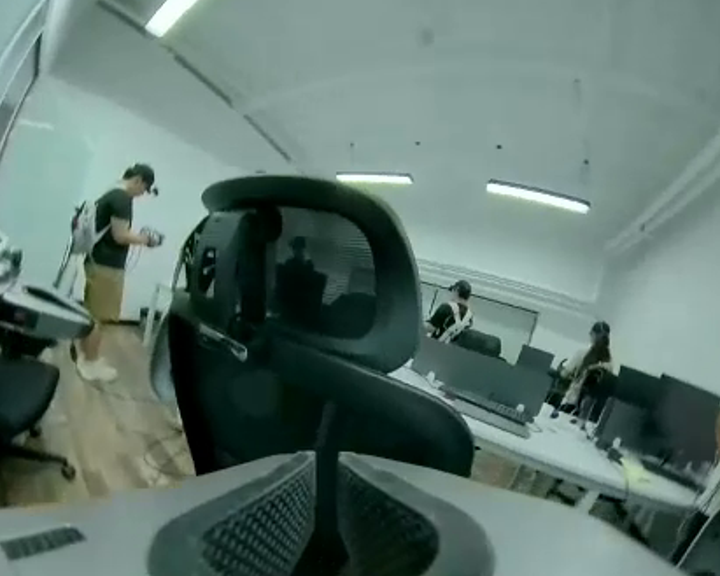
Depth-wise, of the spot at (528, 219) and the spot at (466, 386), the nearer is the spot at (466, 386).
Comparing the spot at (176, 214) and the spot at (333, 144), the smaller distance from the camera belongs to the spot at (176, 214).
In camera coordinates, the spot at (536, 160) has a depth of 3.01 metres.
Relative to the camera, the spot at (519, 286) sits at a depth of 3.73 metres.
